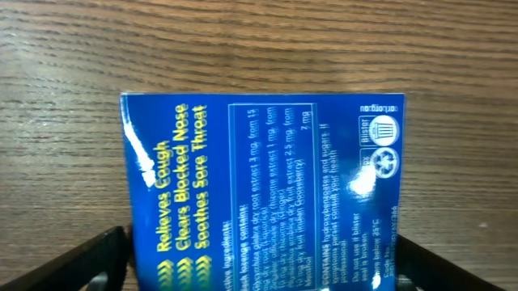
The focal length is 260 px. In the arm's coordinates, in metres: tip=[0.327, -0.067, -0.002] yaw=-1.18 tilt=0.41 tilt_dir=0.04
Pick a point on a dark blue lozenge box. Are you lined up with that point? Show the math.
Dark blue lozenge box: pixel (263, 194)
Spot straight below the gripper: (256, 240)
Error right in the image: about 0.000 m
Error up in the image: about 0.022 m
Image right, in the arm's axes = (cos(yaw), sin(yaw)) = (cos(-1.18), sin(-1.18)) = (0.381, -0.925)
Image up, in the arm's axes = (-sin(yaw), cos(yaw)) = (0.925, 0.381)
Move = error right * image right + error up * image up = 0.000 * (0.381, -0.925) + 0.022 * (0.925, 0.381) = (0.020, 0.008) m
Target = tip + move = (0.327, -0.067) + (0.020, 0.008) = (0.347, -0.059) m
Distance to move = sqrt(0.020^2 + 0.008^2) = 0.022 m
Lined up (within 0.02 m)? 0.022 >= 0.02, so no
